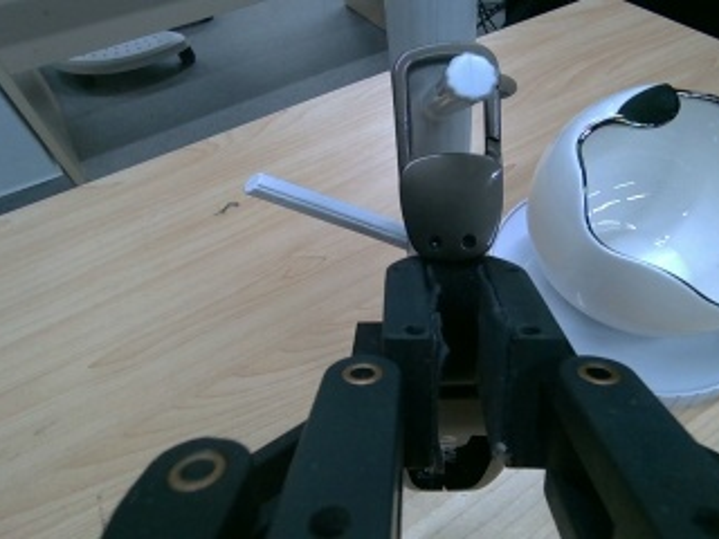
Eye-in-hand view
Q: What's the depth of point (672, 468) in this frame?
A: Around 5.1 centimeters
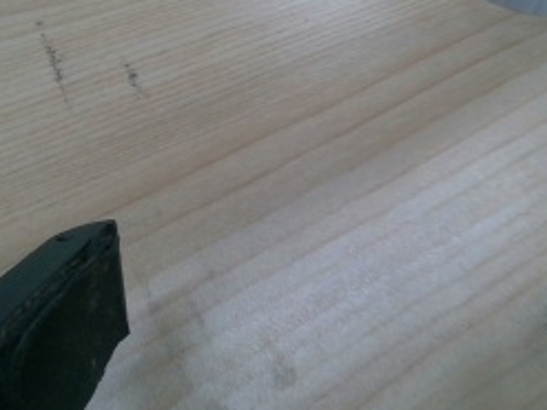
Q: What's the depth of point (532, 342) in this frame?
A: Around 11.4 centimeters
